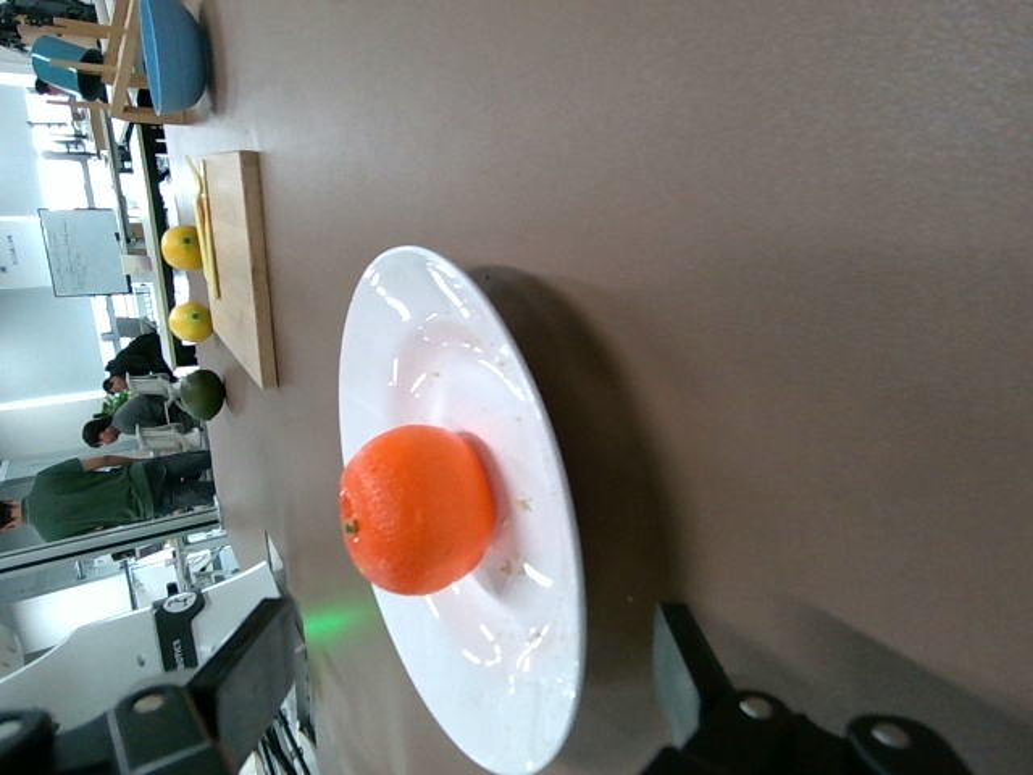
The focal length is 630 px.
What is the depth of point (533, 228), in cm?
23.8
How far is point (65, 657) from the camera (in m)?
0.689
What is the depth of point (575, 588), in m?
0.183
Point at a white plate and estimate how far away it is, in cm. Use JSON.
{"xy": [489, 646], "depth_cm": 28.7}
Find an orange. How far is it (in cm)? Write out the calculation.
Pixel: (417, 509)
Opposite edges: (416, 425), (416, 593)
Size in the image = 593 − 425 = 168 px
True size ≈ 7.1 cm
Depth = focal length × true size ÷ size in the image = 630 × 7.1 ÷ 168 = 26.6 cm
